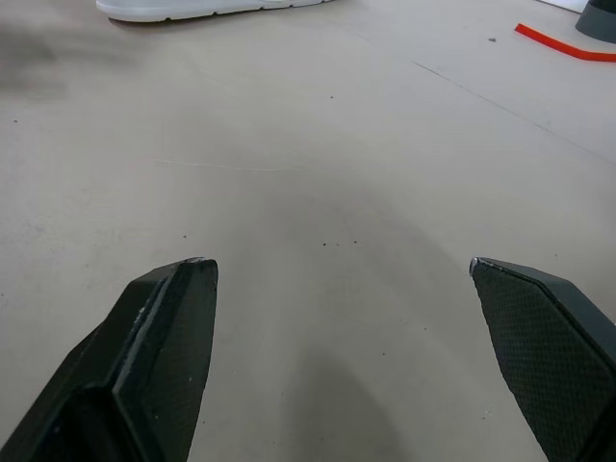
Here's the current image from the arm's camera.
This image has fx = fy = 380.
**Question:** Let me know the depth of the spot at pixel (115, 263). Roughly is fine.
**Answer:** 14 centimeters

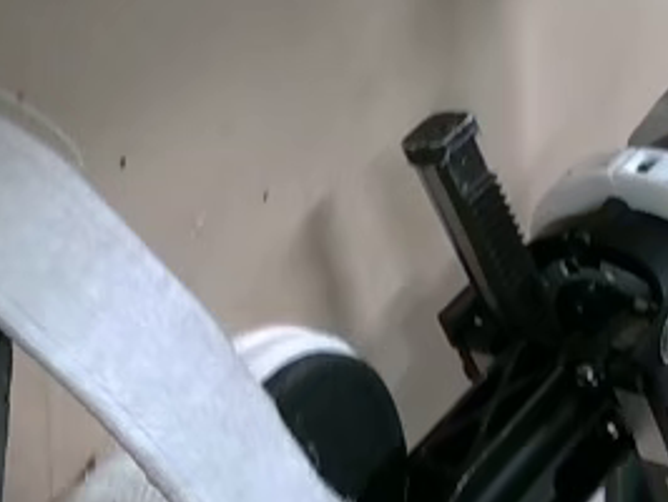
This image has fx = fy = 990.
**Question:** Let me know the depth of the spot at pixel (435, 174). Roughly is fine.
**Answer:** 18 centimeters

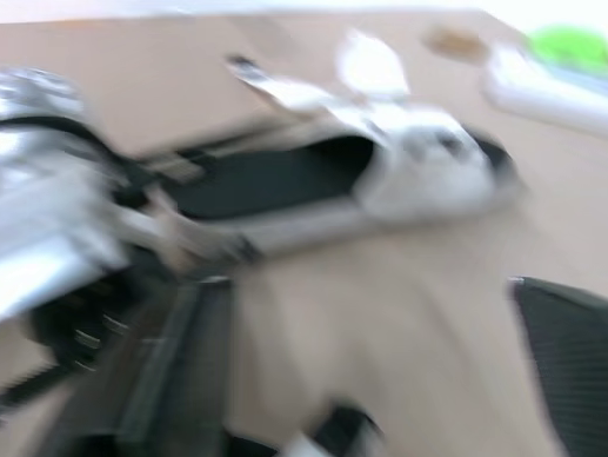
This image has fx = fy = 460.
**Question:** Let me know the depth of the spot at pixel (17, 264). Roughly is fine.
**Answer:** 12 centimeters

